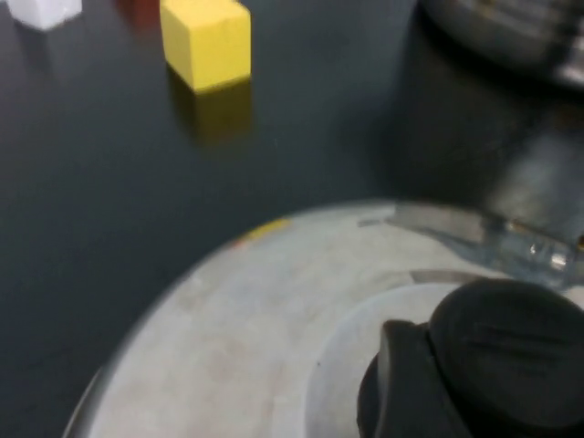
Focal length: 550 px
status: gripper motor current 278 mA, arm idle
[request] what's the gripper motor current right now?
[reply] 278 mA
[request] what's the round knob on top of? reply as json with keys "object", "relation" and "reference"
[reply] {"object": "knob", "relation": "on", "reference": "pale round lid"}
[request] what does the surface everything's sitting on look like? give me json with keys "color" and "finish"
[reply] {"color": "black", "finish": "shiny"}
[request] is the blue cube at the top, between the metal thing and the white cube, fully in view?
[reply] it's yellow, not blue, and its top is slightly cut off
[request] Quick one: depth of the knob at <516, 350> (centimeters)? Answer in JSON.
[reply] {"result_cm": 9.3}
